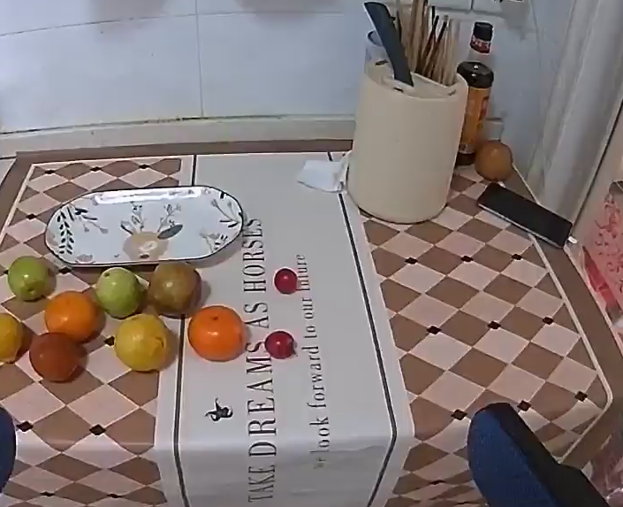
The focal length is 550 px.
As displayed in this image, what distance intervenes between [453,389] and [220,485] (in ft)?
0.929

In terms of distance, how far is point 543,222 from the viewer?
0.819 metres

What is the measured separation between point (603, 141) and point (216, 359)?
0.699 m

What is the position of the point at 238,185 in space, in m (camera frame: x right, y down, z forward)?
(-0.114, -0.106, 0.843)

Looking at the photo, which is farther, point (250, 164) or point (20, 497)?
point (250, 164)

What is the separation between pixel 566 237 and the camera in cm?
79.5

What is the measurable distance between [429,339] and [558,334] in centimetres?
18.4

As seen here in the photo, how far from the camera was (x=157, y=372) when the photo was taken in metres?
0.584

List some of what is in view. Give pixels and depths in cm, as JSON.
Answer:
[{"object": "phone", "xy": [524, 215], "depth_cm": 82.8}, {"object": "plate", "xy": [147, 225], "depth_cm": 75.1}, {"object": "orange", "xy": [216, 333], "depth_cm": 58.7}]

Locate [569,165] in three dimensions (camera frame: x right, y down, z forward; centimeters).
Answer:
(46.0, -15.1, 88.3)

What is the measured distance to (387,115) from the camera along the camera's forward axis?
704 millimetres

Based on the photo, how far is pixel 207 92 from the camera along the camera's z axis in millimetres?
875

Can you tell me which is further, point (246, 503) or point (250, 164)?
point (250, 164)

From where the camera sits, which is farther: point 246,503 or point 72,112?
point 72,112

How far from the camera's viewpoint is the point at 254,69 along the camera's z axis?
857mm

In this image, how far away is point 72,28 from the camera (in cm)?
75.2

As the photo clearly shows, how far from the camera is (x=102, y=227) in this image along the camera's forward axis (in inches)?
29.13

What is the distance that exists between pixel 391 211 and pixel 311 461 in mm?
383
